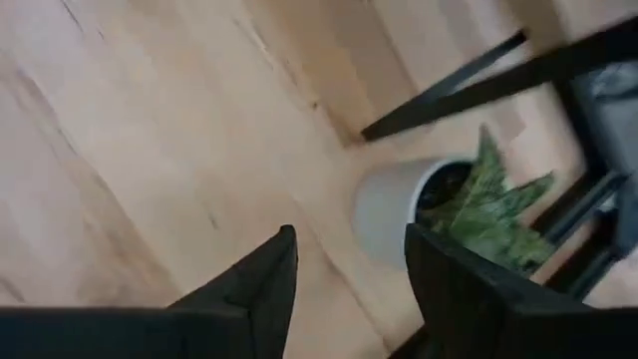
measured fingertip distance to the green plant at x=475, y=218: 8.0 centimeters
